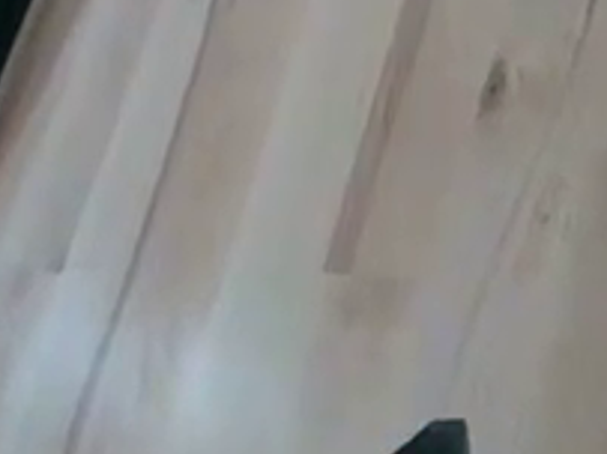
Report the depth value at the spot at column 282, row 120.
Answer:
Looks like 14.3 in.
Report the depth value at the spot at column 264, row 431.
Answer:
Looks like 12.2 in.
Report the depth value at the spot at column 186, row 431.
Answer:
Looks like 13.1 in.
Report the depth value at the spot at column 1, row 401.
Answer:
Looks like 15.7 in.
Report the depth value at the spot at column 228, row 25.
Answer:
Looks like 15.9 in.
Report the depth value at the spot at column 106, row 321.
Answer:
Looks like 14.9 in.
